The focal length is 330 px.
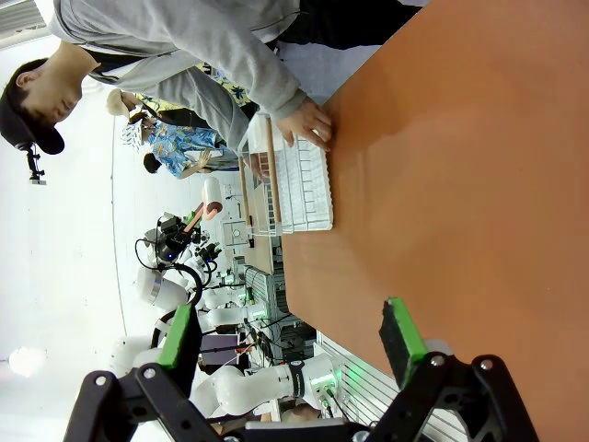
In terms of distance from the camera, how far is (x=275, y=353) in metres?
2.150

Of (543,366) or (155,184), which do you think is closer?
(543,366)

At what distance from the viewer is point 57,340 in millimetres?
3147

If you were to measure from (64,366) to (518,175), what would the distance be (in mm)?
4528

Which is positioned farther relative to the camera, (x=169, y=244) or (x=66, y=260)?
(x=66, y=260)

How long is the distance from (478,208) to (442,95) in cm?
17.0

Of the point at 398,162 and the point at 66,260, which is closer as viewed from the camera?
the point at 398,162

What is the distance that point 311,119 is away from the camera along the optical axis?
0.688 m

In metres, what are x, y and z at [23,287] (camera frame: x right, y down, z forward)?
(-3.298, 0.731, 3.034)

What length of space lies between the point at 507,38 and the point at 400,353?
379mm

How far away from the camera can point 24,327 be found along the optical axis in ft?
9.801

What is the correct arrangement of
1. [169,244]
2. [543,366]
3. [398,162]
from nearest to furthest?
1. [543,366]
2. [398,162]
3. [169,244]

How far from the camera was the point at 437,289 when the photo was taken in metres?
0.464

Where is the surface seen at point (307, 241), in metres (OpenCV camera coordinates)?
(0.040, 0.045, 1.056)

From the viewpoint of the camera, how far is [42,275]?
315.0 centimetres

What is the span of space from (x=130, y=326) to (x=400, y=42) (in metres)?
3.964

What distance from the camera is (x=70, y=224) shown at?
10.924 feet

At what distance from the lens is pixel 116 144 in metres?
3.578

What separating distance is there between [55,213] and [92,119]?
4.087ft

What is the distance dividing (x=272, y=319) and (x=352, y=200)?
174.1 centimetres

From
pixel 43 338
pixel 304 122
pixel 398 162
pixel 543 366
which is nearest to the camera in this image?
pixel 543 366

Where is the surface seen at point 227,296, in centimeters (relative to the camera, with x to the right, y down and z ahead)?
(-67.0, 69.1, 322.5)

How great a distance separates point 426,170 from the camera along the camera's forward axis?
1.558 ft
